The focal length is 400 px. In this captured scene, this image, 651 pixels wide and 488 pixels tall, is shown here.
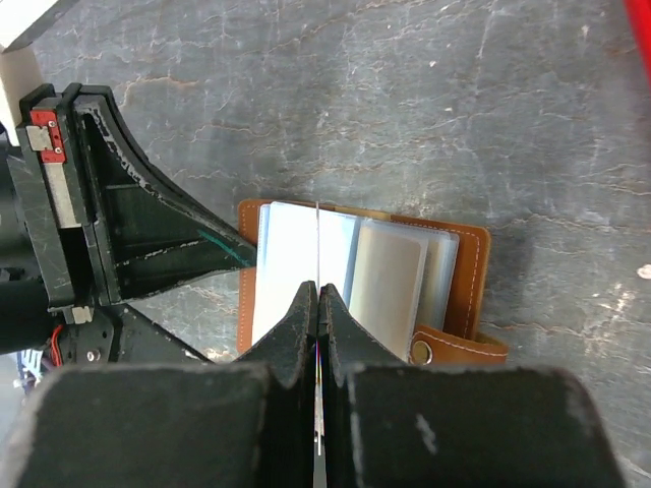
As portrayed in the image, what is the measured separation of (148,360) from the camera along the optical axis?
0.313 meters

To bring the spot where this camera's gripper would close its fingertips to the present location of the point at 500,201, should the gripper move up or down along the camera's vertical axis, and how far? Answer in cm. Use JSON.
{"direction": "up", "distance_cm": 3.8}

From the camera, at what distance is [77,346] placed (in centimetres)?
34.6

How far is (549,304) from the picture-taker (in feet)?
0.589

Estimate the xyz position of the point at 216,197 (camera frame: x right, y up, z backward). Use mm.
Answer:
(-75, 33, -277)

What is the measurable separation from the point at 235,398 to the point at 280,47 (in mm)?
257

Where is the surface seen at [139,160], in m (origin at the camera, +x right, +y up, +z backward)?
(-0.092, 0.043, -0.199)

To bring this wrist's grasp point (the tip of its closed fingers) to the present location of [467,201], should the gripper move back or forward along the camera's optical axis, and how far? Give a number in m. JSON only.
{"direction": "forward", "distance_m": 0.047}

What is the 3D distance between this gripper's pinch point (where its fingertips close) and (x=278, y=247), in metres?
0.084

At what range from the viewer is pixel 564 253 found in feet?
0.579

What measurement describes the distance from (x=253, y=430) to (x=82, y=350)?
0.379 meters

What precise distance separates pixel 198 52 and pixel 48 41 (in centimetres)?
20.8

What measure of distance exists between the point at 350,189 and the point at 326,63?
0.077 metres

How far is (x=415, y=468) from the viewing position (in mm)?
29

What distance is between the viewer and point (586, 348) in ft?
0.568

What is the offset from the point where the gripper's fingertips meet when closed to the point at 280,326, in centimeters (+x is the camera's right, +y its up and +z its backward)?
(-0.9, -0.3, 4.7)

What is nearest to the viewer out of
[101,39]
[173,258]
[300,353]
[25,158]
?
[300,353]

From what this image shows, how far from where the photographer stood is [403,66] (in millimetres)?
211

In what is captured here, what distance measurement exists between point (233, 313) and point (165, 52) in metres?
0.204

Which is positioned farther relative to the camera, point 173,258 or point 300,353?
point 173,258

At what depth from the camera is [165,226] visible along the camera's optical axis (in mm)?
208

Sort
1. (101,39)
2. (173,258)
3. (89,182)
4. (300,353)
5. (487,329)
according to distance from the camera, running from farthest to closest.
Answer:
(101,39) > (173,258) > (487,329) > (89,182) > (300,353)

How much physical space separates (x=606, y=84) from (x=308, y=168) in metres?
0.150

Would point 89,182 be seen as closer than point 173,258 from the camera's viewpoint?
Yes

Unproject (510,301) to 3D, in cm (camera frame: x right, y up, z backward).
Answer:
(8.8, -2.6, -18.8)

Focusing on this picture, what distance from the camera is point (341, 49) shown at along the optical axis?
0.228m

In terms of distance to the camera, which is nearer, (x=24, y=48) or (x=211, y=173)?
(x=24, y=48)
